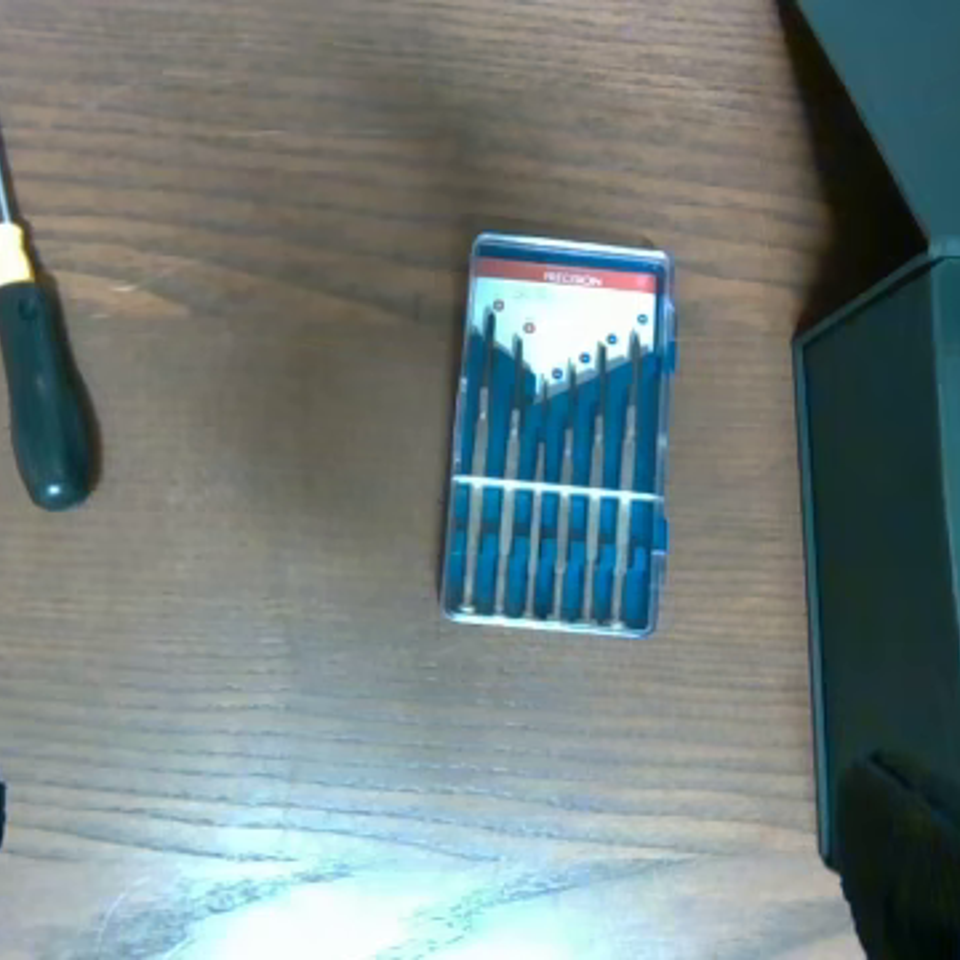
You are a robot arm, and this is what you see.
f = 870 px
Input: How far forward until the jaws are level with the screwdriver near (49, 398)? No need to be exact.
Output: 7 inches.
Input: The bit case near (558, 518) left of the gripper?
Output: No.
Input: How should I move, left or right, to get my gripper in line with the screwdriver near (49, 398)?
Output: Left.
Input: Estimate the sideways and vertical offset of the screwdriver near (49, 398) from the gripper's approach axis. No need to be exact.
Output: 5 inches to the left; 1 inch down.
